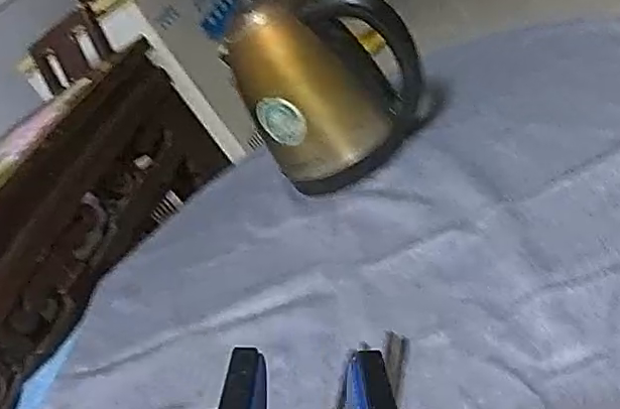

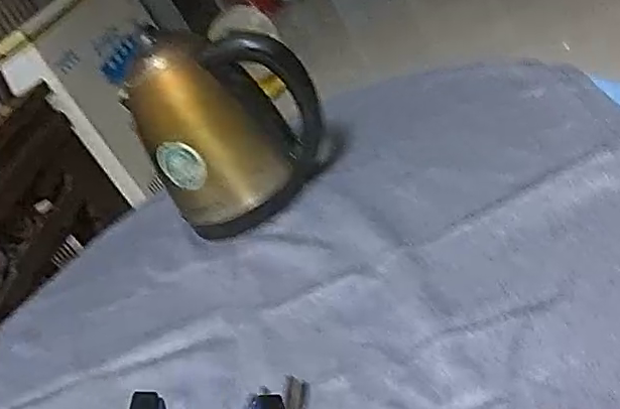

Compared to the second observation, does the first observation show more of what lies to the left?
yes

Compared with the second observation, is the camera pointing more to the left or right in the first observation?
left

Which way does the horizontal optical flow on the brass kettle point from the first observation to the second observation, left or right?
left

